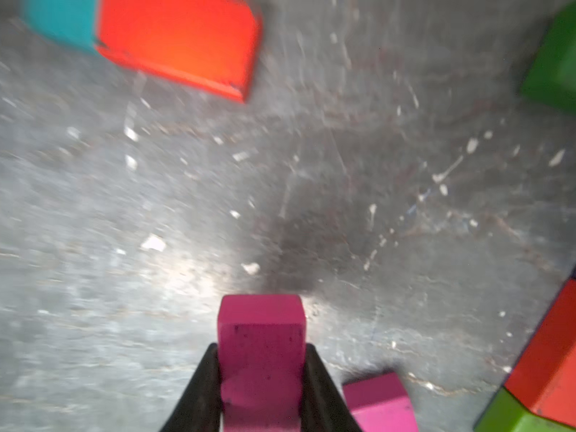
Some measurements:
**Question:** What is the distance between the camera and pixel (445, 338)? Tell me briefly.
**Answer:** The estimated depth of pixel (445, 338) from the camera is 13.6 cm.

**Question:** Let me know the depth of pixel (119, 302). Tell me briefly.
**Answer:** The range from the camera to pixel (119, 302) is 12.8 cm.

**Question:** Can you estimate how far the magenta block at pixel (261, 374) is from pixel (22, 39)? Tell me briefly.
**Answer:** Measured point to point, pixel (22, 39) and the magenta block at pixel (261, 374) are 17.2 cm apart.

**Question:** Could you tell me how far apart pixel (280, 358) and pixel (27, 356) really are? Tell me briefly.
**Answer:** The distance from pixel (280, 358) to pixel (27, 356) is 17.3 cm.

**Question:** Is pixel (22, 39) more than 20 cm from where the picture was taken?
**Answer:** no

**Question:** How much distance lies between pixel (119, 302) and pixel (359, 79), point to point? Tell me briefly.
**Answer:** A straight line from pixel (119, 302) to pixel (359, 79) would be 16.3 cm long.

